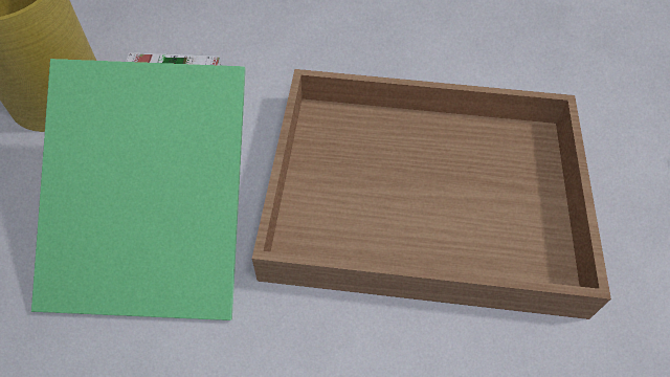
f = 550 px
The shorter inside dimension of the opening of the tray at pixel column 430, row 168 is 0.137 m.
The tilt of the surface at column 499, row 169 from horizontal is 0°.
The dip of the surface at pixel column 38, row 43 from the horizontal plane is 90°.
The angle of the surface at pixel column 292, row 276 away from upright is 0°.
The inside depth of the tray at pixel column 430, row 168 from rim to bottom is 0.024 m.
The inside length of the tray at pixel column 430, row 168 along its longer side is 0.180 m.
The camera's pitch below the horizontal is 56°.
